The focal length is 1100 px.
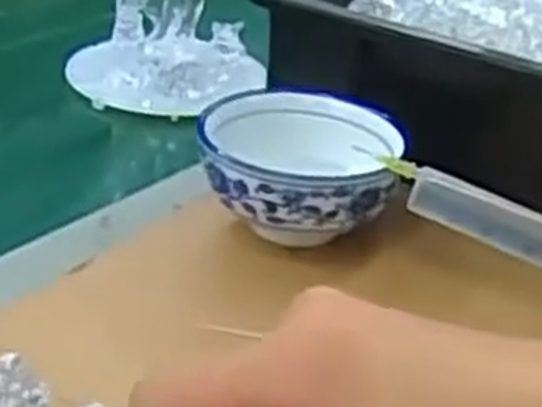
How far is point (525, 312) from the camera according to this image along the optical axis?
0.507m

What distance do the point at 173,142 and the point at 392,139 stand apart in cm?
17.3

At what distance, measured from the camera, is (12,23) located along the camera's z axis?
0.827 metres

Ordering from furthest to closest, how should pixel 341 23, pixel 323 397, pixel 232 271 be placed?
pixel 341 23
pixel 232 271
pixel 323 397

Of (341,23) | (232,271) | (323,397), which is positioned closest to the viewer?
(323,397)

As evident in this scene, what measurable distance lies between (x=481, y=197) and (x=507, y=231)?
0.059ft

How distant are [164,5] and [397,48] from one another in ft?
0.803

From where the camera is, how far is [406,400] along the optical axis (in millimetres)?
262

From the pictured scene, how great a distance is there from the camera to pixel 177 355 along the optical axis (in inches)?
17.06

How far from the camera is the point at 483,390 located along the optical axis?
0.266 m

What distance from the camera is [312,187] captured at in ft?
1.589

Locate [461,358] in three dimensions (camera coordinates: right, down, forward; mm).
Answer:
(46, 38, 274)

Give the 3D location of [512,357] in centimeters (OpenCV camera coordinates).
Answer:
(6.0, 3.8, 28.2)

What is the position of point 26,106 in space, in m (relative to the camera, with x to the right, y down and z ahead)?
(-0.153, -0.061, 0.682)

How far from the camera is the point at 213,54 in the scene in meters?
0.706

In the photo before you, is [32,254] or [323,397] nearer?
[323,397]

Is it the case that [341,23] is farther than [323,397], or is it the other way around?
[341,23]

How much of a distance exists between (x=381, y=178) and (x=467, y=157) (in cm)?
6.3

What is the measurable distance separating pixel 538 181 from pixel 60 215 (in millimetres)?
244

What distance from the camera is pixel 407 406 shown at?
0.262m

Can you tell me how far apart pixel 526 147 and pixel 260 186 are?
13.1 centimetres

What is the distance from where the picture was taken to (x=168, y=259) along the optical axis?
1.648ft
